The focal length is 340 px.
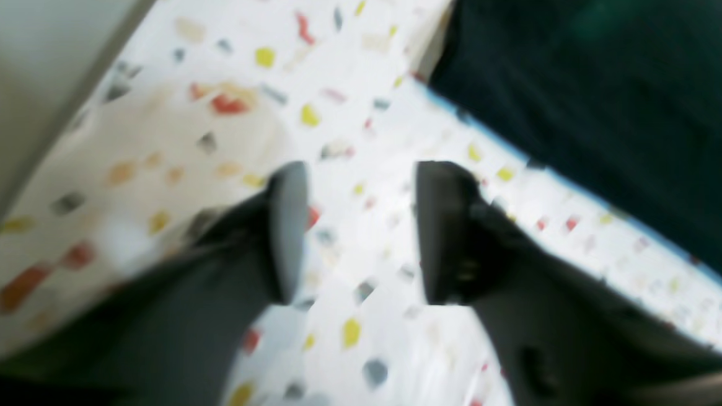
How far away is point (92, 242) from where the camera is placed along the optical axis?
0.453 ft

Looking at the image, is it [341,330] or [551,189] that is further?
[551,189]

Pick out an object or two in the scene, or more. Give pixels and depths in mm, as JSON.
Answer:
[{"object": "t-shirt", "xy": [616, 100], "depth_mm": 239}]

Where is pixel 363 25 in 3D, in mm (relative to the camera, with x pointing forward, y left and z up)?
(195, -2, 103)

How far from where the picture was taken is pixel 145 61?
152 mm

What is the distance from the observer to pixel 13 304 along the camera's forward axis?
12.6 cm

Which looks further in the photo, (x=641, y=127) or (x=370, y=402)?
(x=641, y=127)

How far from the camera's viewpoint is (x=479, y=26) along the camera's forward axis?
21.7 cm

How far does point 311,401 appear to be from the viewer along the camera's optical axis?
157 mm

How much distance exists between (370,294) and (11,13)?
208 millimetres

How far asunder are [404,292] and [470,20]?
177mm

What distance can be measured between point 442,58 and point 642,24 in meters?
0.186

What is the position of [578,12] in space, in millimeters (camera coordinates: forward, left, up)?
(243, -161, 140)

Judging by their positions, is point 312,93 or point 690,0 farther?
point 690,0

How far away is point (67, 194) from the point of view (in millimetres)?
136

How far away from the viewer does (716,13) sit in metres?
0.281

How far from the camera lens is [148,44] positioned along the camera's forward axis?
0.153m

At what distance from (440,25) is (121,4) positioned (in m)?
0.173
